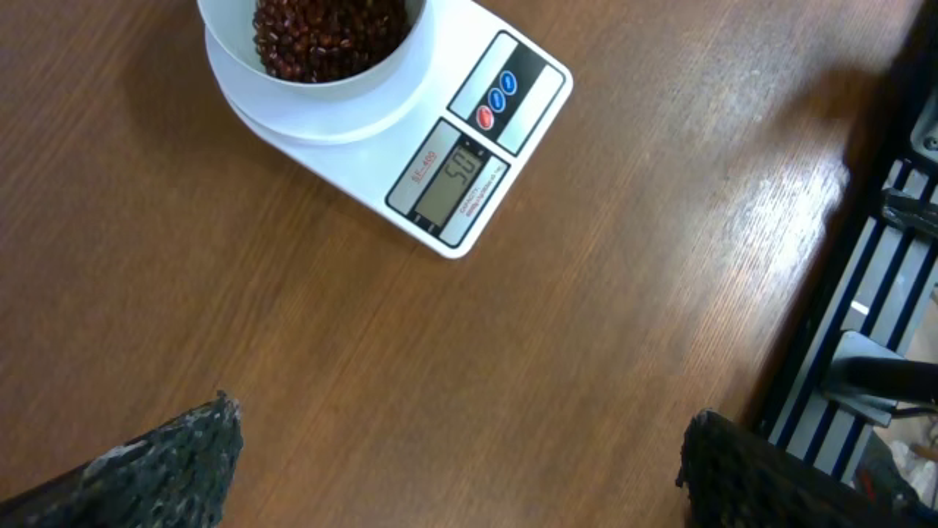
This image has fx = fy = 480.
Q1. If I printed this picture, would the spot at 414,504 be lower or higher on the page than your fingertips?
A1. lower

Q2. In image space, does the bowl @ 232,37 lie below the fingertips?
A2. no

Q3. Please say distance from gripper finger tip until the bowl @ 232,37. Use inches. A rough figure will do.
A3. 10

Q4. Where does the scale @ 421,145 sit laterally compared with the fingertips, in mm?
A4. left 31

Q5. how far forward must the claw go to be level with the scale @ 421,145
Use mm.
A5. 237

